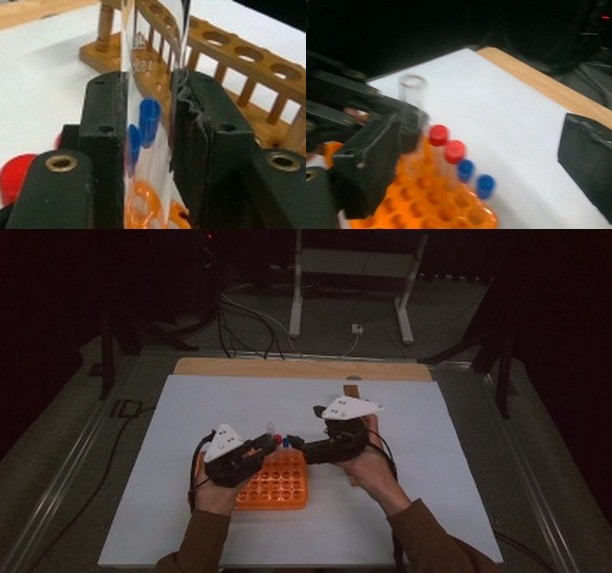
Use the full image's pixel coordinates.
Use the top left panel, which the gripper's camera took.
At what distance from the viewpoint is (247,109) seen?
14.16 inches

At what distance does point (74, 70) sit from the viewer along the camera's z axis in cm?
38.5

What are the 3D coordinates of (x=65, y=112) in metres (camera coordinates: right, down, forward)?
(-0.078, -0.002, 0.332)

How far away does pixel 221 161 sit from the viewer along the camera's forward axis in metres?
0.077

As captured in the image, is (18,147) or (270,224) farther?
(18,147)

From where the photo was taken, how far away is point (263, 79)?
27.7cm

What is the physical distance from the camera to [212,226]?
0.086 meters

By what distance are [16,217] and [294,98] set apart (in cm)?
24.4

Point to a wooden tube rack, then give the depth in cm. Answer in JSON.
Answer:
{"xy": [259, 69], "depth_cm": 28.0}

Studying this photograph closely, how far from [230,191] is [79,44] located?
0.371 metres

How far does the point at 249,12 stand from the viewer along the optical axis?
0.573 metres

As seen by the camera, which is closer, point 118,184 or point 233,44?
point 118,184

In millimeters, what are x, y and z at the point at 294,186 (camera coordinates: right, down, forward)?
(24, 12, 69)

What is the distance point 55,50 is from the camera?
0.407 m

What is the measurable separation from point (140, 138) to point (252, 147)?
25 mm

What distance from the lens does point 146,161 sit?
90 millimetres

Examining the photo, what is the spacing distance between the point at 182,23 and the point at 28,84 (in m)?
0.304

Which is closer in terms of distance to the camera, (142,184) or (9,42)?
(142,184)
